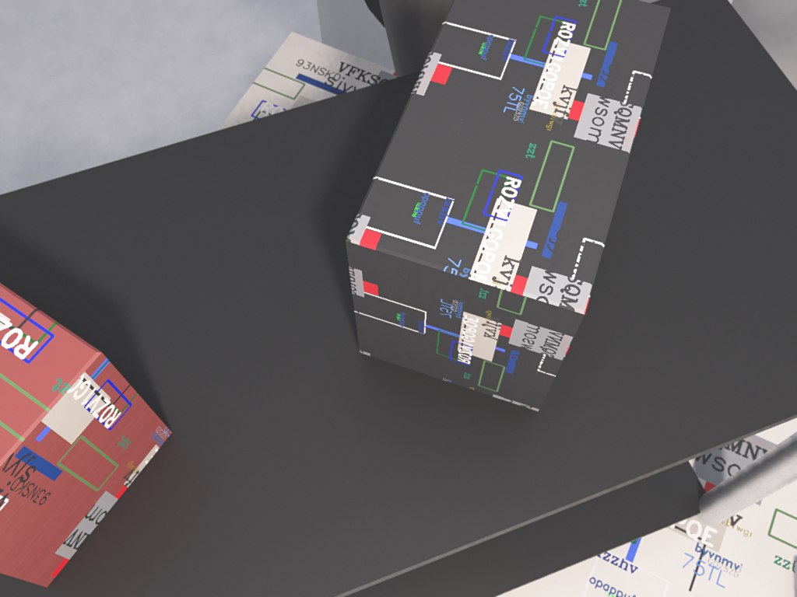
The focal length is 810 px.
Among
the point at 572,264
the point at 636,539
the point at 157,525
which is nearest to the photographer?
the point at 572,264

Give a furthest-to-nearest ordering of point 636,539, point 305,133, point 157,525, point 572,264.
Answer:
point 636,539
point 305,133
point 157,525
point 572,264

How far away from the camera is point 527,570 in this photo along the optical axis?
53.2 cm

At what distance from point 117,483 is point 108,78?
180.6 cm

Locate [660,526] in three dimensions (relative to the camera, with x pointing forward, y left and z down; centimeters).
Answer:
(54.4, -17.6, 15.4)

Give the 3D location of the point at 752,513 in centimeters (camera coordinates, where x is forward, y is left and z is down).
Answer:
(55.6, -24.4, 14.8)

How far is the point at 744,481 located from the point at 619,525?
0.099 metres

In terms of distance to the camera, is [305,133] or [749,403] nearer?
[749,403]

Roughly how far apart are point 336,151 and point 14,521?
18.3cm

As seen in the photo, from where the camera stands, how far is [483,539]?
0.874ft

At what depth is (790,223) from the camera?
31.5cm

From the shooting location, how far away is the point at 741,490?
0.484 meters

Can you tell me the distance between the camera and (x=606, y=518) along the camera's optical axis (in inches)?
21.54

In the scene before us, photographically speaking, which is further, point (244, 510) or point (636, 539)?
point (636, 539)

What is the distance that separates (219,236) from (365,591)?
1.008ft

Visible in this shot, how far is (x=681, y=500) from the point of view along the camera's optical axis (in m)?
0.552

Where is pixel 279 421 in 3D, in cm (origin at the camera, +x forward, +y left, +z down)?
(28.0, 4.1, 4.3)

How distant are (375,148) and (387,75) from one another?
42.4cm

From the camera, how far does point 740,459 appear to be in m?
0.573

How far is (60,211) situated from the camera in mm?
319

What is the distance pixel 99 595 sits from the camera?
0.837ft

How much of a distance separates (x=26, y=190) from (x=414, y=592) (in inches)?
13.76
